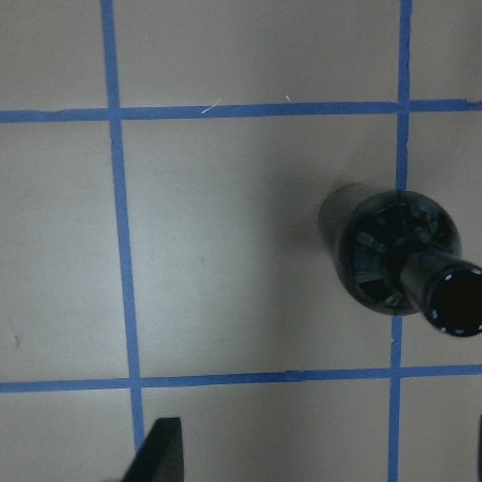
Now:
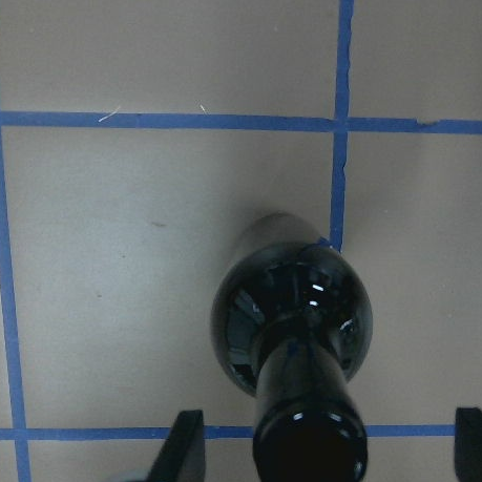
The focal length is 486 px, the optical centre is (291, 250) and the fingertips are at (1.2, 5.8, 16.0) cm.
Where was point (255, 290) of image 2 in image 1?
[372, 228]
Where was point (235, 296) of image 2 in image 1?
[355, 236]
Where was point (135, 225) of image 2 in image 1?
[232, 199]
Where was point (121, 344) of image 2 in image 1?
[222, 301]
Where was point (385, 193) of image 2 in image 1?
[442, 163]
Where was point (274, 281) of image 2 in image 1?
[384, 221]
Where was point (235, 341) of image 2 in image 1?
[360, 266]
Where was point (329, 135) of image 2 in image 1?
[393, 117]
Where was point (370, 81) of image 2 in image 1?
[427, 69]
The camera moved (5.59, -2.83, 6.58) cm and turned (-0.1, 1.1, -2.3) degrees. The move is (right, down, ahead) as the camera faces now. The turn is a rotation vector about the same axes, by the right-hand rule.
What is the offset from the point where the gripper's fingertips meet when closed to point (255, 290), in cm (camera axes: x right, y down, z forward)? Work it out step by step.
Match in image 1: (372, 228)
Lens distortion: small
Corrected for the turn = (372, 228) rotated by (0.1, -1.1, 2.3) degrees = (363, 230)
Parallax in x = 363 − 255 = 108 px
Pixels from centre = 363 − 291 = 72 px
Depth = (focal length × move right − pixels from centre × move ahead) ÷ parallax = (486 × 5.59 − 72 × 6.58) ÷ 108 = (2716.74 − 473.76) ÷ 108 = 2242.98 ÷ 108 = 20.8 cm
Right of the camera = (x − centre x) × depth ÷ focal length = (255 − 291) × 20.8 ÷ 486 = -1.5 cm
Down from the camera = (y − centre y) × depth ÷ focal length = (290 − 250) × 20.8 ÷ 486 = 1.7 cm
Offset = (right, down, depth) − fingertips = (-1.5, 1.7, 20.8) − (1.2, 5.8, 16.0) = (-2.7, -4.1, 4.8) cm
Between the fingers? no
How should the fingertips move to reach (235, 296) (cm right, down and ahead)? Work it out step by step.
Match in image 1: (355, 236)
Lens distortion: small
Corrected for the turn = (355, 236) rotated by (0.1, -1.1, 2.3) degrees = (346, 238)
Parallax in x = 346 − 235 = 111 px
Pixels from centre = 346 − 291 = 55 px
Depth = (focal length × move right − pixels from centre × move ahead) ÷ parallax = (486 × 5.59 − 55 × 6.58) ÷ 111 = (2716.74 − 361.9) ÷ 111 = 2354.84 ÷ 111 = 21.2 cm
Right of the camera = (x − centre x) × depth ÷ focal length = (235 − 291) × 21.2 ÷ 486 = -2.4 cm
Down from the camera = (y − centre y) × depth ÷ focal length = (296 − 250) × 21.2 ÷ 486 = 2.0 cm
Offset = (right, down, depth) − fingertips = (-2.4, 2.0, 21.2) − (1.2, 5.8, 16.0) = (-3.6, -3.8, 5.2) cm
Between the fingers? no
